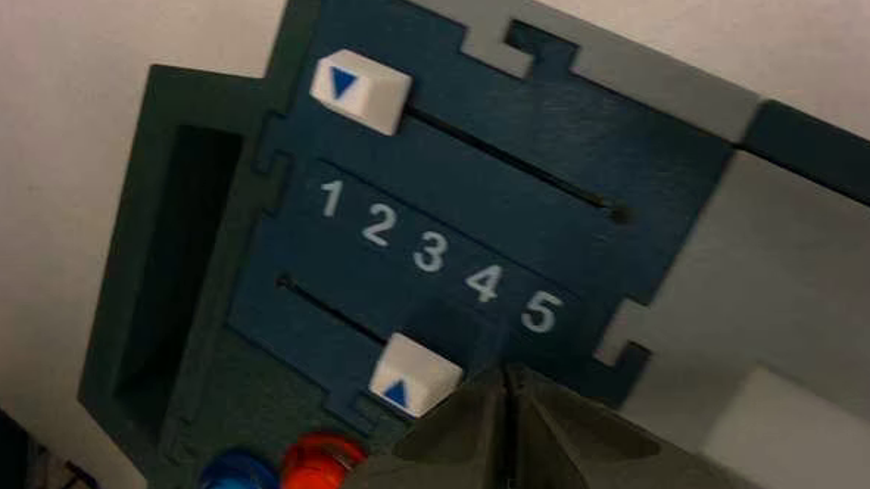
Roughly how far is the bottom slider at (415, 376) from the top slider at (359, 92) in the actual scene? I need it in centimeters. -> 6.4 cm
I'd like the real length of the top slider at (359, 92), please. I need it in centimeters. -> 2.0 cm
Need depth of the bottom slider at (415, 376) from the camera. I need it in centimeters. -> 14.3 cm
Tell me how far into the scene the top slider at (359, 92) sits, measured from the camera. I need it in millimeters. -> 133 mm
